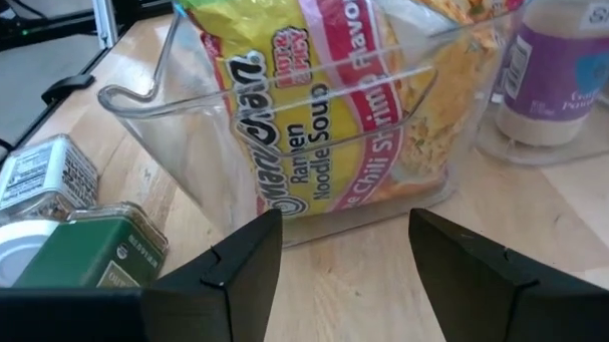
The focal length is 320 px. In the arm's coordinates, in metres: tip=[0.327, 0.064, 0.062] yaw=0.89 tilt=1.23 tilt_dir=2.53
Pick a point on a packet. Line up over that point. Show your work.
Packet: pixel (282, 29)
Going straight down, the gripper lands at: (364, 308)
Offset right in the image ~ -0.009 m
Offset up in the image ~ 0.027 m
Image right, in the arm's axes = (cos(yaw), sin(yaw)) = (cos(0.89), sin(0.89)) = (0.629, 0.777)
Image up, in the arm's axes = (-sin(yaw), cos(yaw)) = (-0.777, 0.629)
Move = offset right * image right + offset up * image up = -0.009 * (0.629, 0.777) + 0.027 * (-0.777, 0.629) = (-0.027, 0.010) m
Goal = tip + move = (0.327, 0.064) + (-0.027, 0.010) = (0.300, 0.074) m
Distance to move = sqrt((-0.027)**2 + 0.010**2) = 0.029 m
Lined up to begin with (within 0.02 m)? 0.029 >= 0.02, so no
